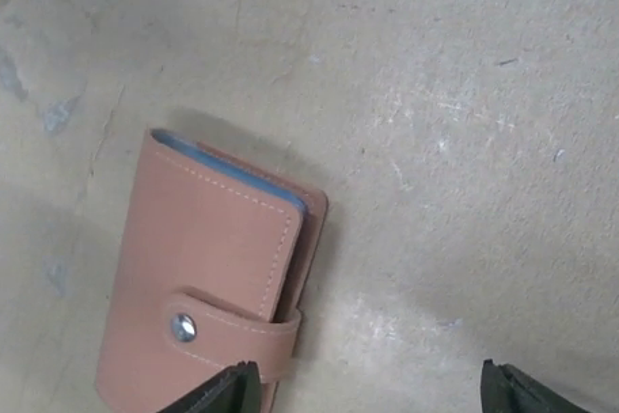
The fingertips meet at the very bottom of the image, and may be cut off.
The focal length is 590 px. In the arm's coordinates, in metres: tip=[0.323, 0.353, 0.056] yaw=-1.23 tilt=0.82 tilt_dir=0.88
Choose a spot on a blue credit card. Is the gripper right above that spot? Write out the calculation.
Blue credit card: pixel (166, 136)
Where the gripper would land: (436, 359)
Gap right in the image: about -0.091 m
Gap up in the image: about 0.073 m
Image right, in the arm's axes = (cos(yaw), sin(yaw)) = (cos(-1.23), sin(-1.23)) = (0.334, -0.942)
Image up, in the arm's axes = (-sin(yaw), cos(yaw)) = (0.942, 0.334)
Move = gap right * image right + gap up * image up = -0.091 * (0.334, -0.942) + 0.073 * (0.942, 0.334) = (0.038, 0.110) m
Target = tip + move = (0.323, 0.353) + (0.038, 0.110) = (0.361, 0.463) m
Distance to move = sqrt(0.038^2 + 0.110^2) = 0.116 m
Lined up (within 0.02 m)? 0.116 >= 0.02, so no
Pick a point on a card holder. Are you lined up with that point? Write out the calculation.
Card holder: pixel (217, 243)
Where the gripper would land: (436, 359)
Gap right in the image: about -0.066 m
Gap up in the image: about 0.036 m
Image right, in the arm's axes = (cos(yaw), sin(yaw)) = (cos(-1.23), sin(-1.23)) = (0.334, -0.942)
Image up, in the arm's axes = (-sin(yaw), cos(yaw)) = (0.942, 0.334)
Move = gap right * image right + gap up * image up = -0.066 * (0.334, -0.942) + 0.036 * (0.942, 0.334) = (0.012, 0.074) m
Target = tip + move = (0.323, 0.353) + (0.012, 0.074) = (0.335, 0.427) m
Distance to move = sqrt(0.012^2 + 0.074^2) = 0.075 m
Lined up (within 0.02 m)? 0.075 >= 0.02, so no
